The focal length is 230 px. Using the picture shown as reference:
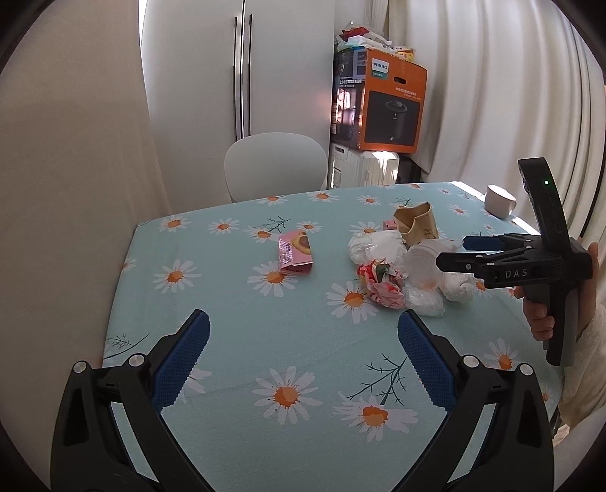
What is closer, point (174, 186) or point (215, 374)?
point (215, 374)

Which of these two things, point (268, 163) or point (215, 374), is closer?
point (215, 374)

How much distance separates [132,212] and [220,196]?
84.9cm

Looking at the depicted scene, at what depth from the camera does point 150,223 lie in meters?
0.393

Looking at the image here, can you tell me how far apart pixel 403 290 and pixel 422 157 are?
1313 mm

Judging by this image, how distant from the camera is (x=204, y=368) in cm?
18.1

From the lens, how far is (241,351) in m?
0.202

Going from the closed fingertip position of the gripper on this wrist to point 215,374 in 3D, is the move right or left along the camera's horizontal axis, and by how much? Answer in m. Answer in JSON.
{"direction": "left", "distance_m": 0.078}

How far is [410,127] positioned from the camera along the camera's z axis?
1.076m

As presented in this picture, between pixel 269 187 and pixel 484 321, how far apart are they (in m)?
0.784

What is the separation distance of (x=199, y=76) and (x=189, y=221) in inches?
34.54

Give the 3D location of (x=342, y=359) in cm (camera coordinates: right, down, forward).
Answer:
(3.8, 10.6, 19.9)

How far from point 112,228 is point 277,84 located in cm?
104.3

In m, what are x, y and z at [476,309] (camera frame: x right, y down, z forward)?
(0.232, 0.084, 0.240)

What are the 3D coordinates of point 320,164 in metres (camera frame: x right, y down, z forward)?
(0.073, -0.322, 0.880)

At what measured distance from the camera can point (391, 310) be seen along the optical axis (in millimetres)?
247

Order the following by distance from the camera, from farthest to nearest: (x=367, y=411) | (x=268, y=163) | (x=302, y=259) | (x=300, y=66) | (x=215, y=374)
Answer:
1. (x=300, y=66)
2. (x=268, y=163)
3. (x=302, y=259)
4. (x=215, y=374)
5. (x=367, y=411)

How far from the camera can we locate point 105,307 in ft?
0.688

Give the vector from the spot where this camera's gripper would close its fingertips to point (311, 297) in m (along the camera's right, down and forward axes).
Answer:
(0.011, 0.023, 0.133)

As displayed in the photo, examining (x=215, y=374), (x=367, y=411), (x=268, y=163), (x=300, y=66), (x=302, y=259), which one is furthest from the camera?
(x=300, y=66)

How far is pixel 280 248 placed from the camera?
1.016ft

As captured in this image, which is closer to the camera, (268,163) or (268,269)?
(268,269)

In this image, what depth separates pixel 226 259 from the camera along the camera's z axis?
0.313m

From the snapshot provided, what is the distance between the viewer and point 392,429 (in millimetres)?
138

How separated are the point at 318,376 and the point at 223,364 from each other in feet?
0.289

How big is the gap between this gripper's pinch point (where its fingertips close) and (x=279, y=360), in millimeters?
99

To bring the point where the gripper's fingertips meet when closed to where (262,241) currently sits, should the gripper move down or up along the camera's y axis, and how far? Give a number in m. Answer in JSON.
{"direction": "up", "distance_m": 0.042}
